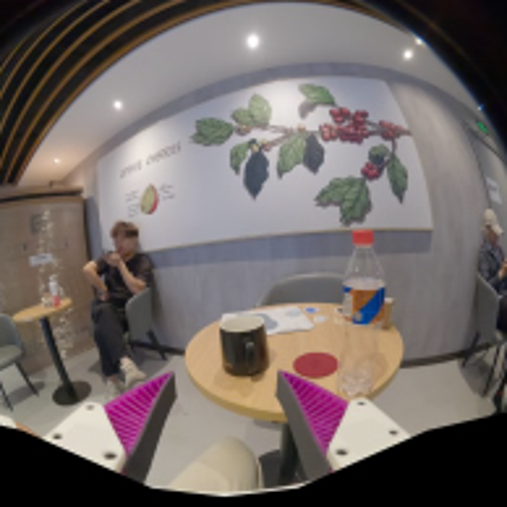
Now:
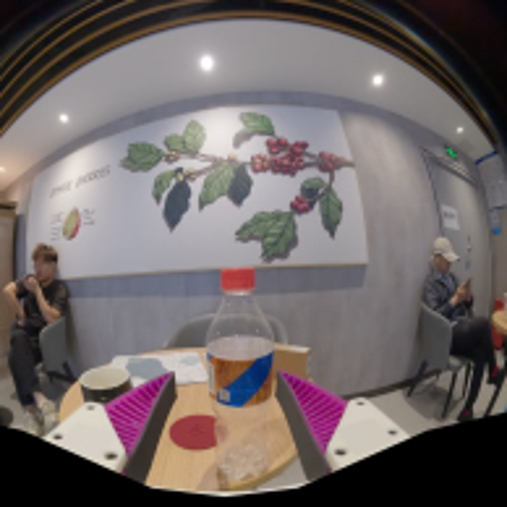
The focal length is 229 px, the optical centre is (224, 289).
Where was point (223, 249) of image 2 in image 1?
[305, 214]
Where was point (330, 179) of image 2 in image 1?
[393, 146]
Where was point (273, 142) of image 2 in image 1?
[336, 112]
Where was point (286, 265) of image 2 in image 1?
[363, 228]
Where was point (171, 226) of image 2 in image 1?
[252, 194]
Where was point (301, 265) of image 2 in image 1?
[376, 228]
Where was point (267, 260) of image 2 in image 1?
[346, 223]
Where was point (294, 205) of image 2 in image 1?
[364, 171]
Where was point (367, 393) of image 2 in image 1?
[430, 359]
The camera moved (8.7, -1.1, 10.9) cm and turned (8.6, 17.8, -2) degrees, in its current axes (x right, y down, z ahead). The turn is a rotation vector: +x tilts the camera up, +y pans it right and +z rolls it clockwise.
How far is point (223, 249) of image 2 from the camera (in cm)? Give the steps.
Same point in image 1: (305, 214)
Lens distortion: too large to triangulate
Depth ~ 137.8 cm
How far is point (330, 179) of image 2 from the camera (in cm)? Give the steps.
Same point in image 1: (393, 146)
Lens distortion: too large to triangulate
Depth ~ 125.3 cm
